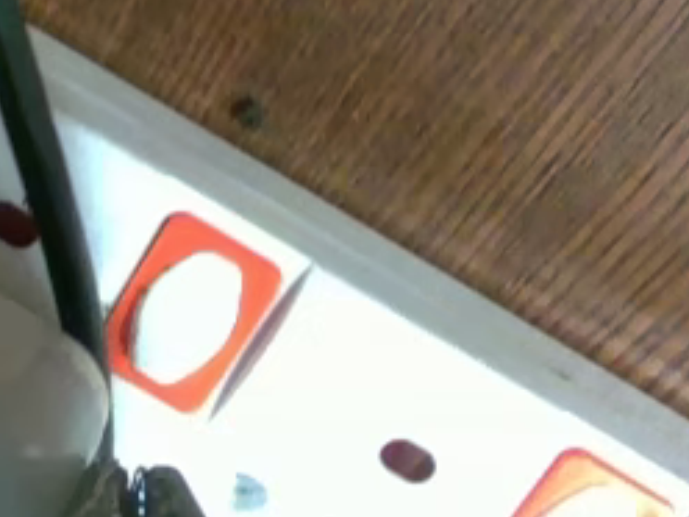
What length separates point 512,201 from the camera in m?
0.13

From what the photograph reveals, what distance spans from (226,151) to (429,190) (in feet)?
0.09

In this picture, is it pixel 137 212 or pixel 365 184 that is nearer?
pixel 137 212

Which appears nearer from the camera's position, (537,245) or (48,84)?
(48,84)

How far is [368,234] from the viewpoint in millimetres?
125

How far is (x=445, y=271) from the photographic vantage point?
0.13 m

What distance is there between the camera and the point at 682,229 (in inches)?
5.02

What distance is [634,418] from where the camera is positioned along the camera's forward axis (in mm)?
128

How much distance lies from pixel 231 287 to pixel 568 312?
0.05 m

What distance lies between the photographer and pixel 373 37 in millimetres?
117

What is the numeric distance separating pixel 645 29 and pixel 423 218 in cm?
3.6

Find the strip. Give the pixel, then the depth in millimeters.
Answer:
(593,384), 129 millimeters

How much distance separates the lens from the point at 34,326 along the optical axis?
0.315 ft

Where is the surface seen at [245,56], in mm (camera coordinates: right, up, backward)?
(-13, 27, -119)

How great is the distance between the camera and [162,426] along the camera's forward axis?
0.12 metres

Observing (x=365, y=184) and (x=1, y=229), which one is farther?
(x=365, y=184)

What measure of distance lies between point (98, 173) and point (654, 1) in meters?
0.07

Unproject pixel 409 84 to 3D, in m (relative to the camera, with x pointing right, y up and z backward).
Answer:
(0.008, 0.023, -0.120)
